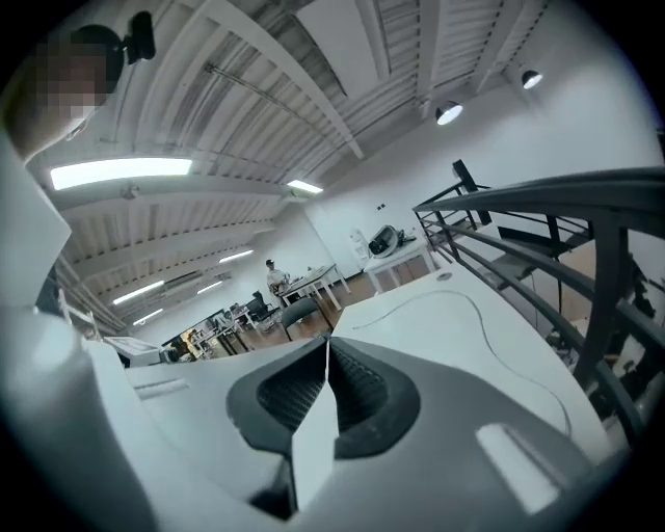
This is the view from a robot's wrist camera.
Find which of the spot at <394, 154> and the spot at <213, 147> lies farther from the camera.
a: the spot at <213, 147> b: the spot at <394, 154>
b
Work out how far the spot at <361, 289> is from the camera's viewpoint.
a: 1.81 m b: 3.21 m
b
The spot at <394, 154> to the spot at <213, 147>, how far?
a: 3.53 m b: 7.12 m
a
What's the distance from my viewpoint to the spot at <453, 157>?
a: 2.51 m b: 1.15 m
a
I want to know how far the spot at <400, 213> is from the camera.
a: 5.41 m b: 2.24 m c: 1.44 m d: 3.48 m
d
